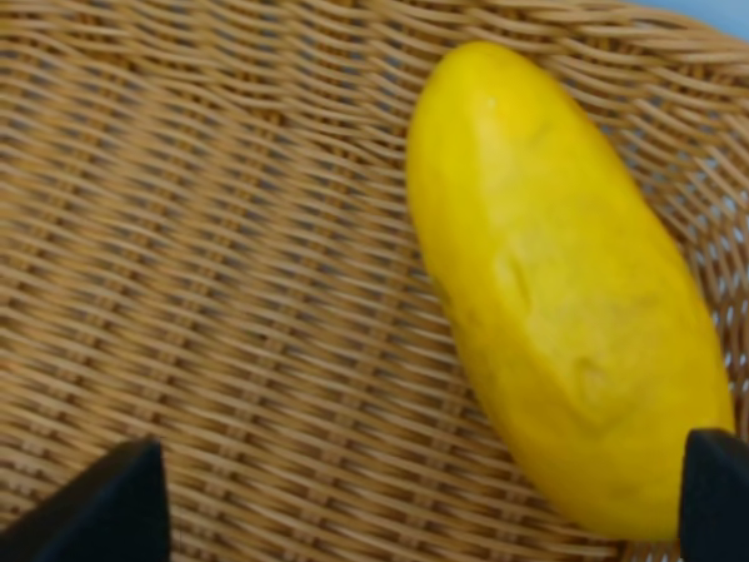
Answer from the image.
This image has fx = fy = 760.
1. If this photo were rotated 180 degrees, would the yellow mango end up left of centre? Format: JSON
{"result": "yes"}
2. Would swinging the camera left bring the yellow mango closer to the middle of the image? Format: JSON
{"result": "no"}
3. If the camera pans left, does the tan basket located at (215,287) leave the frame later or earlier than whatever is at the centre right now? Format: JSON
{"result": "later"}
